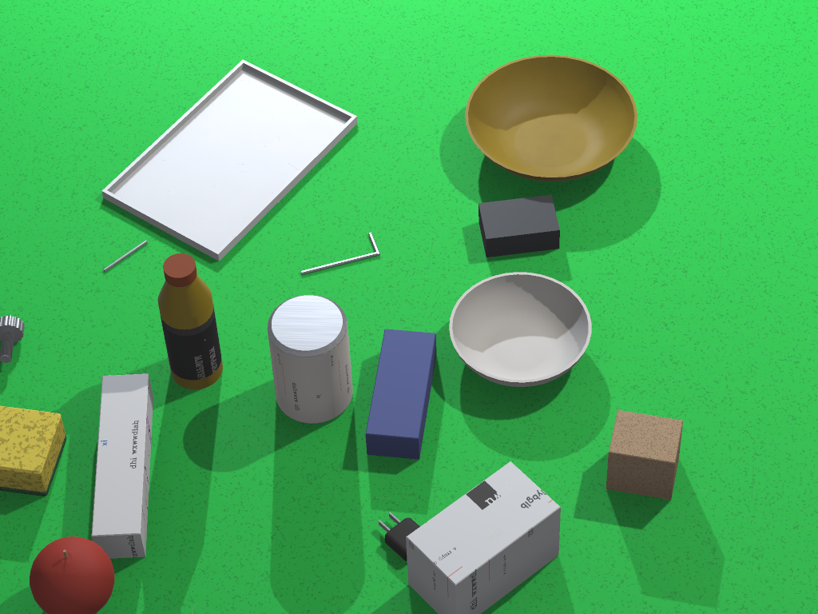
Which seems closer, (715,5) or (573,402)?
(573,402)

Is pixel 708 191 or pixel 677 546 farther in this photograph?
pixel 708 191

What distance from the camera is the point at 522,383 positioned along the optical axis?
204.9 centimetres

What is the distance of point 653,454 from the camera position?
196.3cm

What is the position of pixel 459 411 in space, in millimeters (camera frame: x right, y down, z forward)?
(48, 99, 2074)

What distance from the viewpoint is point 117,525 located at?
1955 mm

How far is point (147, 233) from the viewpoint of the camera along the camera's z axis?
2232 millimetres

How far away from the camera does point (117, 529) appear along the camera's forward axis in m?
1.95

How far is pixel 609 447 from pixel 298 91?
23.61 inches

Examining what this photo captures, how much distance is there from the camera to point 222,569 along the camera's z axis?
1968 mm

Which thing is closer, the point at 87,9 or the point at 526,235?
the point at 526,235

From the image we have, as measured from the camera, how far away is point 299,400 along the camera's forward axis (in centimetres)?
203.9

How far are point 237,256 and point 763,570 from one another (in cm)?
62.5

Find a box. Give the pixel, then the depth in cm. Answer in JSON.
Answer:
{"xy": [644, 454], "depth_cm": 196.3}

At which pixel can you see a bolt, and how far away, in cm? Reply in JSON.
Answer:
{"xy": [9, 336], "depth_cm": 212.5}

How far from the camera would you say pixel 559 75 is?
2.32 meters

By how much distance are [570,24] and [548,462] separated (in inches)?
23.48

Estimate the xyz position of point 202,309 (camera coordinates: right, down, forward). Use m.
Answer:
(-0.192, 0.003, 2.021)

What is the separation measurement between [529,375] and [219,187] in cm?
40.5
